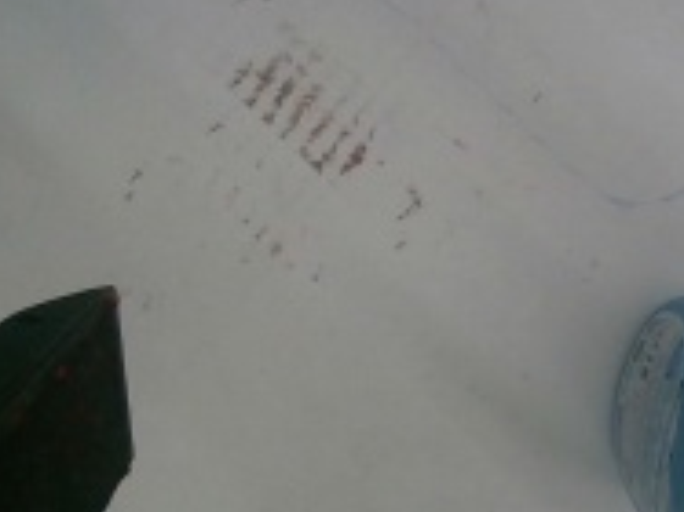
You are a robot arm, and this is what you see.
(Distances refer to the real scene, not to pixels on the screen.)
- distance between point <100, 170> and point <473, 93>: 18.0 cm.
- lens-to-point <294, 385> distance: 37.0 cm.
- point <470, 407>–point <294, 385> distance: 8.2 cm.
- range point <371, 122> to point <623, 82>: 11.2 cm.
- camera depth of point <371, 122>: 36.3 cm.
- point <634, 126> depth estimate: 34.0 cm.
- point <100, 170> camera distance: 38.9 cm.
